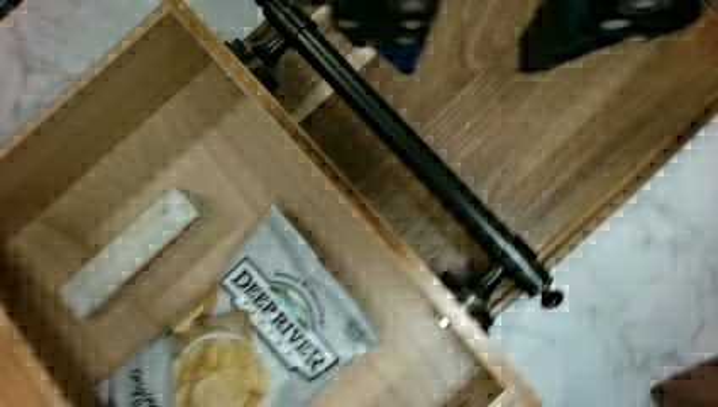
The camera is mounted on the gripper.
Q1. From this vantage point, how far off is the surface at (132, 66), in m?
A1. 0.372 m or so.

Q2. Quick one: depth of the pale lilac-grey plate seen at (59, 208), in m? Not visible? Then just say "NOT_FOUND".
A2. NOT_FOUND

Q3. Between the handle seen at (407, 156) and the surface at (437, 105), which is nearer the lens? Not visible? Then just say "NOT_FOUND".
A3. The handle seen at (407, 156), it seems.

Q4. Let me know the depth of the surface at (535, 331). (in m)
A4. It's 0.411 m away.

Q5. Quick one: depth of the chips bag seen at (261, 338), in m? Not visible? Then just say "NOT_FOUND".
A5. Maybe 0.368 m.

